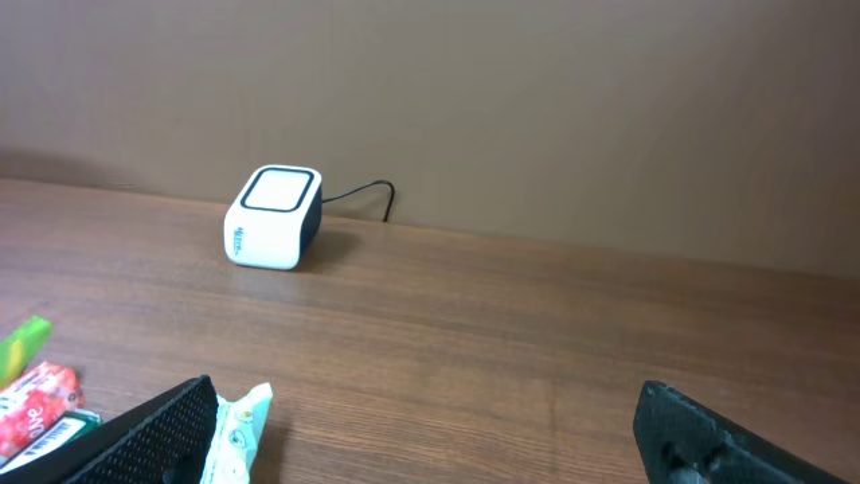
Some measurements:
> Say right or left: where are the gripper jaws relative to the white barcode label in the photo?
right
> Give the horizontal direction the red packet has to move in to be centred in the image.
right
